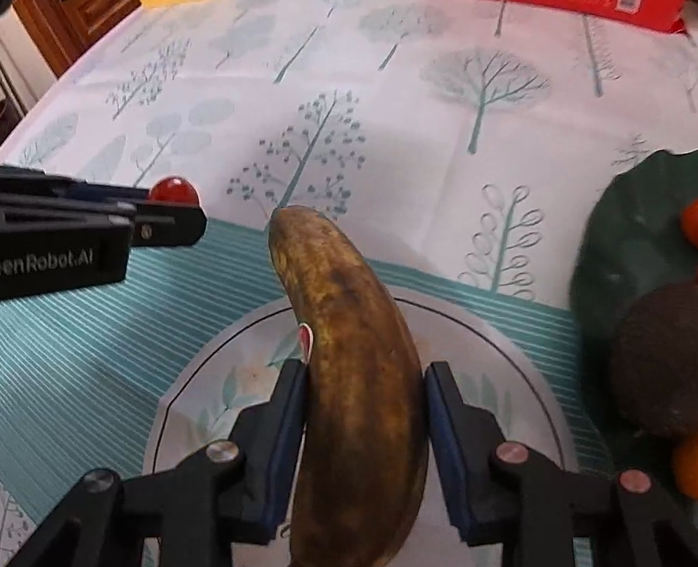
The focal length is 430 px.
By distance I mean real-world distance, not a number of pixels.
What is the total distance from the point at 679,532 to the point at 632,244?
17.0 cm

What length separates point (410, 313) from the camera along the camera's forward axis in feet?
0.66

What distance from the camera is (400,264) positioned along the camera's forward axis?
214 mm

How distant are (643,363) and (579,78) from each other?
24.6cm

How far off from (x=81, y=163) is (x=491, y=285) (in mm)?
349

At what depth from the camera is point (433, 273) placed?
8.20 inches

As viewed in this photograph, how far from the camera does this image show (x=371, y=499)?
93 mm

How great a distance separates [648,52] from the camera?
270 millimetres

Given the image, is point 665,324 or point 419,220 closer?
point 665,324

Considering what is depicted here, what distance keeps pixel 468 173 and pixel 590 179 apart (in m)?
0.08

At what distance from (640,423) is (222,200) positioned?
0.832 ft

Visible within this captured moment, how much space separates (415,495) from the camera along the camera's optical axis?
0.10 m

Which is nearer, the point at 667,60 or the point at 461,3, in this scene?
the point at 667,60

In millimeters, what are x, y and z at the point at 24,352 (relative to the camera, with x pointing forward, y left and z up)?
(229, 229, -52)

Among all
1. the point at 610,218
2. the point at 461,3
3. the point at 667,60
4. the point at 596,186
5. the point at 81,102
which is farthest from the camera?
the point at 81,102

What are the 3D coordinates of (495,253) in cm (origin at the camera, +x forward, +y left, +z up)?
(20.7, -7.5, 1.5)

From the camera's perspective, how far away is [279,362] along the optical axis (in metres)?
0.20

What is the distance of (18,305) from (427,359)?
29.6 cm

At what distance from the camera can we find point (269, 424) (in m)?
0.09

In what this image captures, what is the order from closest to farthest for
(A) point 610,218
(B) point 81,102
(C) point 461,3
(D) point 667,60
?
(A) point 610,218, (D) point 667,60, (C) point 461,3, (B) point 81,102

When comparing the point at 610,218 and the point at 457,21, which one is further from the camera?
the point at 457,21

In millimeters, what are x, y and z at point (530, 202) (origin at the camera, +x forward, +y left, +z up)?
(217, -102, 44)

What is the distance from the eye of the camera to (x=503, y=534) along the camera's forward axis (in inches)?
2.56
